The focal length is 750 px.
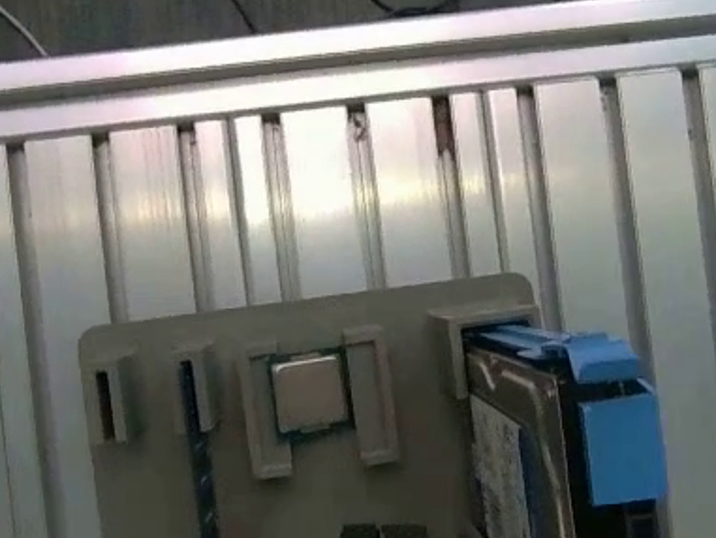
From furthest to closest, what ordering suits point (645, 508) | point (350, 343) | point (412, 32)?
point (412, 32) > point (350, 343) > point (645, 508)

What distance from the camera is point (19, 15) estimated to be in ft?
3.90

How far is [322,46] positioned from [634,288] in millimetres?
186

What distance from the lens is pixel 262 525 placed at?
33.3 cm

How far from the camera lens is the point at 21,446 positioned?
1.105 feet

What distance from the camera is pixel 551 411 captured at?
199mm

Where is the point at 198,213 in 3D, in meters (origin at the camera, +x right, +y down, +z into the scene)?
(-0.075, -0.026, 0.350)

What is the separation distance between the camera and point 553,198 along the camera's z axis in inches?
13.93

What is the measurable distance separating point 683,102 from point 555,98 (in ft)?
0.20

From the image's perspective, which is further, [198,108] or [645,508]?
[198,108]

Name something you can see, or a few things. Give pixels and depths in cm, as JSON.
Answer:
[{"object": "memory stick", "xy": [202, 471], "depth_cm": 31.7}, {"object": "processor chip", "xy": [309, 394], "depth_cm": 32.6}, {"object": "disk", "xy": [515, 471], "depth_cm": 24.3}]

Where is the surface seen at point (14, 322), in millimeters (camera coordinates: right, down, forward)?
(-159, 25, 339)

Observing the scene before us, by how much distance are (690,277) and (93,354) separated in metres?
0.28

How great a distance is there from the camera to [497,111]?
1.157ft

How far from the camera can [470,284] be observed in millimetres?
342

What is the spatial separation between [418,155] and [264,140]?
0.07 m

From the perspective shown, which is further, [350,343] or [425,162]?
[425,162]

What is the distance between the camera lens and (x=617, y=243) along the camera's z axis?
0.35 metres
